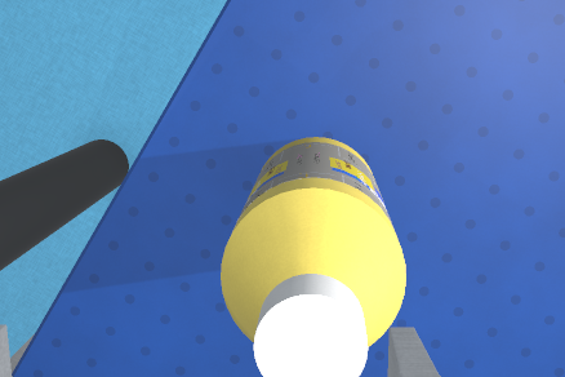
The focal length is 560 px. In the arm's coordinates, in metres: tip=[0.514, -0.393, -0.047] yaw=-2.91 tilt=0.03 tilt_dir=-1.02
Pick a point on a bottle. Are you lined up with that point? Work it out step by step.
Bottle: at (314, 262)
Spot straight below the gripper: (230, 280)
Error right in the picture: about 0.027 m
Error up in the picture: about 0.013 m
Picture right, in the arm's axes = (cos(yaw), sin(yaw)) = (cos(-2.91), sin(-2.91)) = (-0.973, -0.230)
Picture up, in the arm's axes = (-sin(yaw), cos(yaw)) = (0.230, -0.973)
Move = error right * picture right + error up * picture up = 0.027 * (-0.973, -0.230) + 0.013 * (0.230, -0.973) = (-0.023, -0.019) m
Goal = tip + move = (0.514, -0.393) + (-0.023, -0.019) = (0.491, -0.412) m
Length of the move = sqrt((-0.023)^2 + (-0.019)^2) = 0.030 m
Lined up (within 0.02 m)? 0.030 >= 0.02, so no
